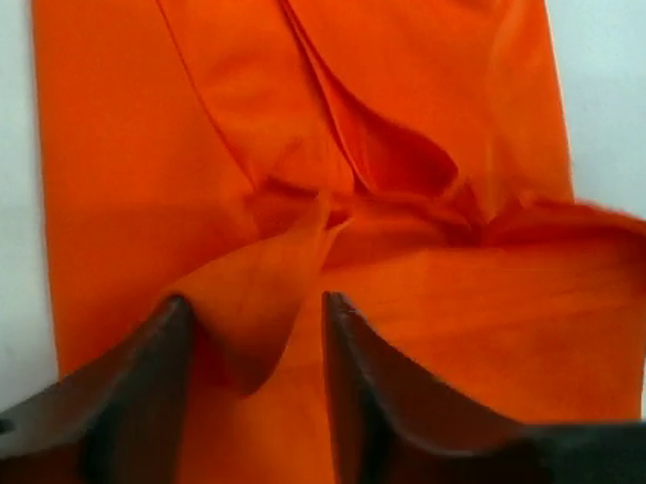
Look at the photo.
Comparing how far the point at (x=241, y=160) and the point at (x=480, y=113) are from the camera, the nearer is the point at (x=241, y=160).
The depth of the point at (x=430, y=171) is 27.2 cm.
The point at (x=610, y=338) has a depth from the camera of 28.8 cm.
